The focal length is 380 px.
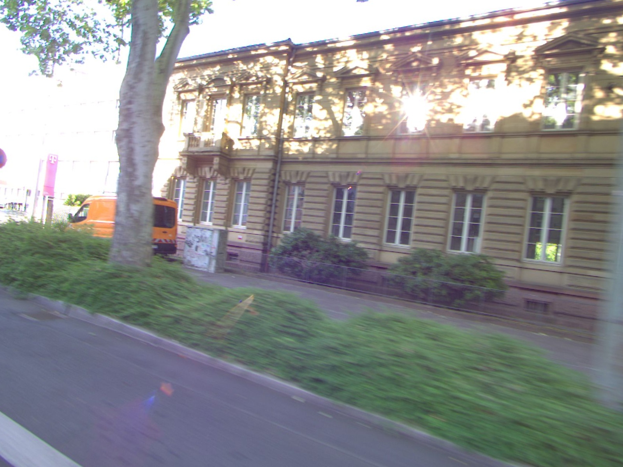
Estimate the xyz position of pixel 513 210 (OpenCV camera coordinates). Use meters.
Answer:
(7.00, -0.77, 13.66)

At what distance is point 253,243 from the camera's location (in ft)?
59.2

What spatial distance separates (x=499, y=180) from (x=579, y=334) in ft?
17.7

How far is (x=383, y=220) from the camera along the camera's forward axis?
1591 centimetres

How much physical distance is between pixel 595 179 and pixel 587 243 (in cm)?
199

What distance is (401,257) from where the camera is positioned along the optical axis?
44.1 feet

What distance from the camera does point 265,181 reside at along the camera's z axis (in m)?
18.0

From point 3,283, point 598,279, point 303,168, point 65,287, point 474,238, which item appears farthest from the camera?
point 303,168

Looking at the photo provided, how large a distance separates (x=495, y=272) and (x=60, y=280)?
1079 cm

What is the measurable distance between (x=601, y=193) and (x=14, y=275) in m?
15.9

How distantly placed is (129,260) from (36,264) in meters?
1.96

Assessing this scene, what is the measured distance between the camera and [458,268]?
37.4 ft

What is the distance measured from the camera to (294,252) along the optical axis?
1444cm

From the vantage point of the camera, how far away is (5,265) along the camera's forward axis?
7.23 metres

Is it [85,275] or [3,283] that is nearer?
[85,275]

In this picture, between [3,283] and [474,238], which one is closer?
[3,283]

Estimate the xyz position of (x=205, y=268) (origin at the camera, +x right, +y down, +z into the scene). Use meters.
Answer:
(-3.98, 1.27, 14.24)

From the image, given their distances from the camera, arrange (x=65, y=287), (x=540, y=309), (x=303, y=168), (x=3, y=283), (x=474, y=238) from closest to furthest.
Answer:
(x=65, y=287) → (x=3, y=283) → (x=540, y=309) → (x=474, y=238) → (x=303, y=168)

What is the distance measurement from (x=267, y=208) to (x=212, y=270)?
480 cm

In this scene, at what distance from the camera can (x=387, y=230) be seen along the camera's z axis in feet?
52.7

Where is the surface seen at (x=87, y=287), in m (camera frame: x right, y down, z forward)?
(-3.62, 0.84, 6.04)

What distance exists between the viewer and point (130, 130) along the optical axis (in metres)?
6.71

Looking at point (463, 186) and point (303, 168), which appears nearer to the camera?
point (463, 186)
